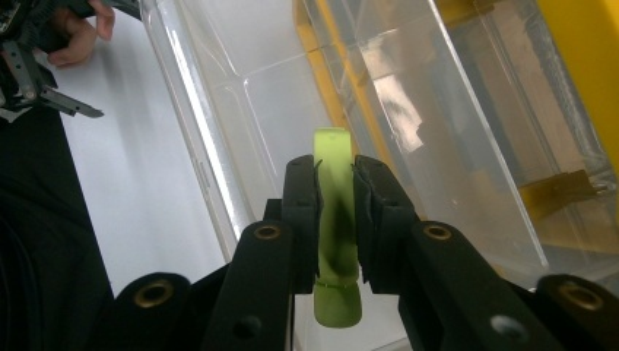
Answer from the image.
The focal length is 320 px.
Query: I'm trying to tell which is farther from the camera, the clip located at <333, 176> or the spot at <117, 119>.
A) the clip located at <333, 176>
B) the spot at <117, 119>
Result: B)
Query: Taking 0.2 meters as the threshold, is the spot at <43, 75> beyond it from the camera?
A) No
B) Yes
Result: B)
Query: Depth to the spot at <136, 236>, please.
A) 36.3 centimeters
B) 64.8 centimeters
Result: A)
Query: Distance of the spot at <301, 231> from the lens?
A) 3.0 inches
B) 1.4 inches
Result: A)
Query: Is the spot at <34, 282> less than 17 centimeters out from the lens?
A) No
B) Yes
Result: A)
